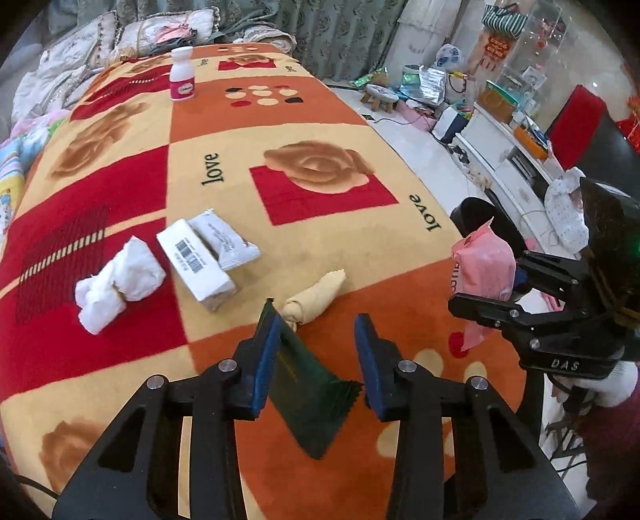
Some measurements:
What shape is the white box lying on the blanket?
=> It is a rectangular block.
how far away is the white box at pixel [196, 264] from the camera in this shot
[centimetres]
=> Approximately 16.0 cm.
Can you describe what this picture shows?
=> A black gripper with blue-tipped fingers reaches over a bed with a colourful patterned blanket, where a white box, a small bottle, crumpled white tissue and some packets are lying, with a cluttered white desk to the right.
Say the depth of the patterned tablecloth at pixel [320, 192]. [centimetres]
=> I'd estimate 26.3 cm.
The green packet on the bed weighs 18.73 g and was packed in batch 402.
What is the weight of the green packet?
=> 18.73 g
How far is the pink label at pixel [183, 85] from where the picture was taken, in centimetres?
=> Close to 30.9 cm.
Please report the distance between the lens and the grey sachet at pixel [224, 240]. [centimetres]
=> I'd say 17.2 cm.
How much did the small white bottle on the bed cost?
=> Can't tell from the photo.
